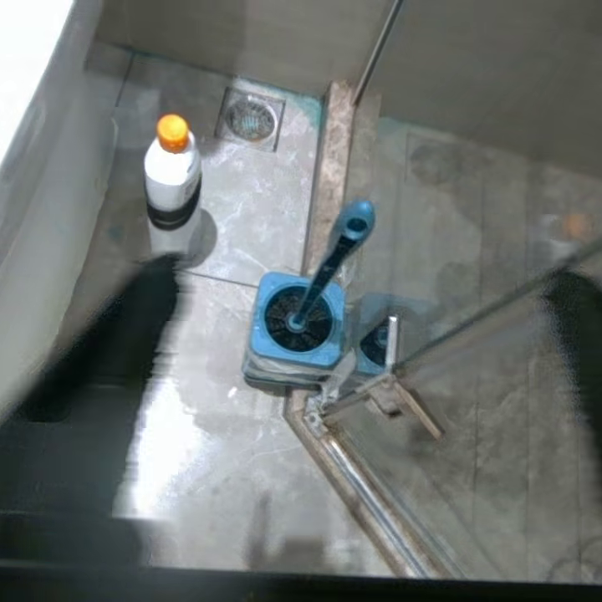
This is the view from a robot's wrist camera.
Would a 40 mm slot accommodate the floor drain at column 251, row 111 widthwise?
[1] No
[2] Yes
[1]
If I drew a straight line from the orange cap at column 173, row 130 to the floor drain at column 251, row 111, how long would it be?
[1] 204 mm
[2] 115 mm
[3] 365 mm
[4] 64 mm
[3]
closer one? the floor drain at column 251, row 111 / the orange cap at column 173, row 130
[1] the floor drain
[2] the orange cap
[2]
